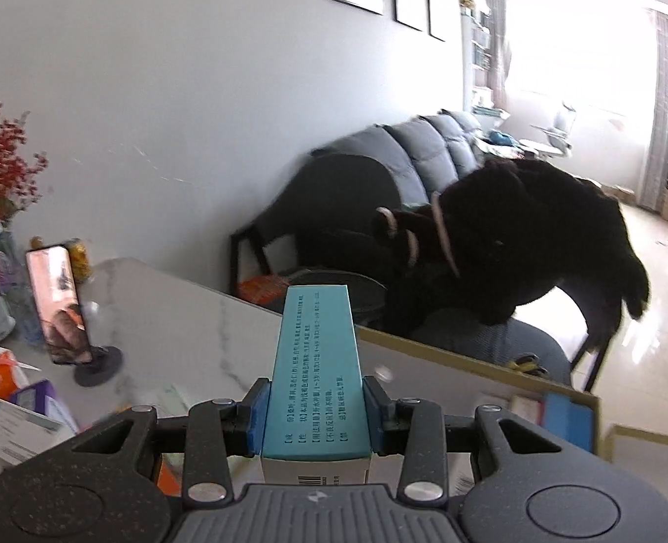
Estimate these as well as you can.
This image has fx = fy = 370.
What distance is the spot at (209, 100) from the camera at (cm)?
91.2
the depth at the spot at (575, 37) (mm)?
2871
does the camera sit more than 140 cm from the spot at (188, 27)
no
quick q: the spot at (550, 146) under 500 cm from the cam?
yes
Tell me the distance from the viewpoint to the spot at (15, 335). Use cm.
51.3
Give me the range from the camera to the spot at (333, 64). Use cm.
136.9
